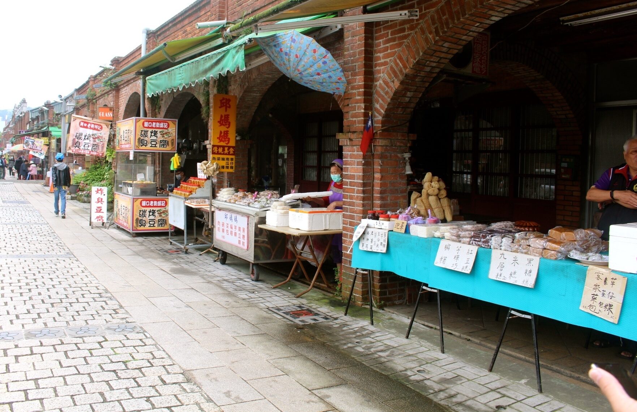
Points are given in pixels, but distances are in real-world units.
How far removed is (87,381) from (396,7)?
500 centimetres

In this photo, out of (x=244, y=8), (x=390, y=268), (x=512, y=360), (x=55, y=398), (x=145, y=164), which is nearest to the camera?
(x=55, y=398)

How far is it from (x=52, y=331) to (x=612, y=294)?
496 centimetres

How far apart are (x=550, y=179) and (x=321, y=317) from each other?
506cm

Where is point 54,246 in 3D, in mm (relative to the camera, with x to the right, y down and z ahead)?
(-5030, 779, 10258)

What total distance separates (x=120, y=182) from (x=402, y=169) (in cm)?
907

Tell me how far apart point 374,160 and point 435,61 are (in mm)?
1328

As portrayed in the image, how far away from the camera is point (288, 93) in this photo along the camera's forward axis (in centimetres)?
1316

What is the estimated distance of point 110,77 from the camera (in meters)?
14.4

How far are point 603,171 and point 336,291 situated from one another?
4.56 meters

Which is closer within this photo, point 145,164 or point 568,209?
point 568,209

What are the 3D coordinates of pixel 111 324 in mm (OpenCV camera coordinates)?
(-2162, 1238, 5617)

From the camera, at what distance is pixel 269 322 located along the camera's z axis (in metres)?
5.95

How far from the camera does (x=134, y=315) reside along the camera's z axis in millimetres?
5973

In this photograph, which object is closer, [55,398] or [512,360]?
[55,398]

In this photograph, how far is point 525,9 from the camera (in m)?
6.38

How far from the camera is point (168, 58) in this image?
10.7m

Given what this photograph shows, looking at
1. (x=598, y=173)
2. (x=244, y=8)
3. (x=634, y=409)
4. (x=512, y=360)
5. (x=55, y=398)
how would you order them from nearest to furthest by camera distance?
(x=634, y=409)
(x=55, y=398)
(x=512, y=360)
(x=598, y=173)
(x=244, y=8)

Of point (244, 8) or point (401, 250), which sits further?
point (244, 8)

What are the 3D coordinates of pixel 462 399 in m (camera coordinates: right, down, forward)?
(1.09, 1.47, 4.09)

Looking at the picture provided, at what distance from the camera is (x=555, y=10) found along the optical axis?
632 cm

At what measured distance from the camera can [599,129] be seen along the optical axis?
27.1ft

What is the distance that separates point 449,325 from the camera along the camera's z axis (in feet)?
19.2
